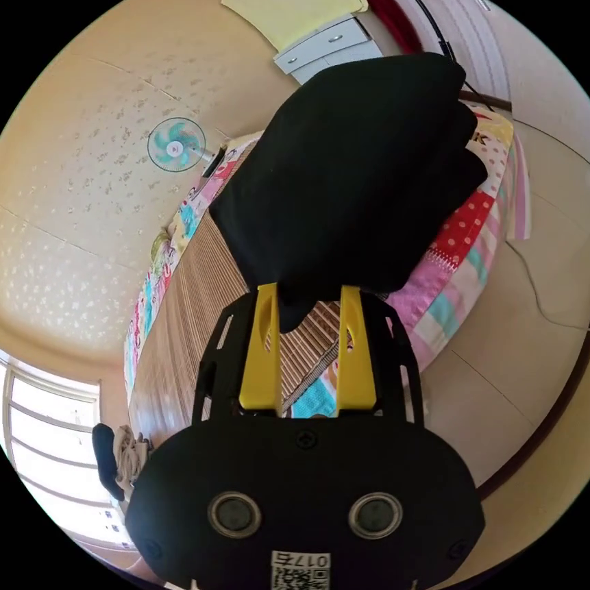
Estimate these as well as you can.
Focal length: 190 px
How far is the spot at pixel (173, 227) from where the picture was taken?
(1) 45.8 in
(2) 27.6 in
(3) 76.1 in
1
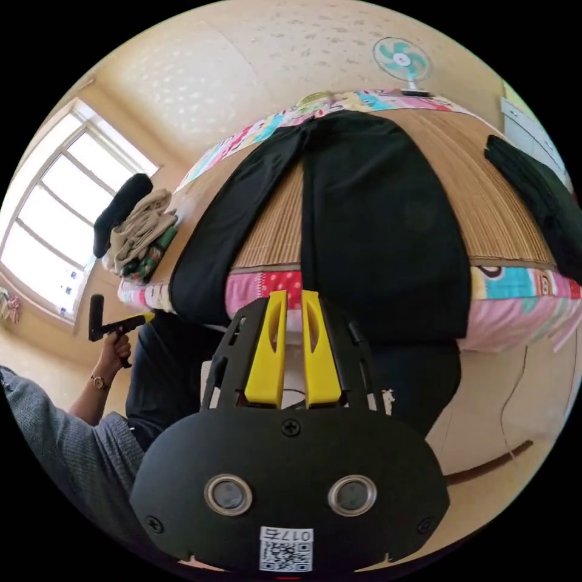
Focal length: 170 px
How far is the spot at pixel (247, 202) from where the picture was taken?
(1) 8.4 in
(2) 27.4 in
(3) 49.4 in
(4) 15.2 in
4
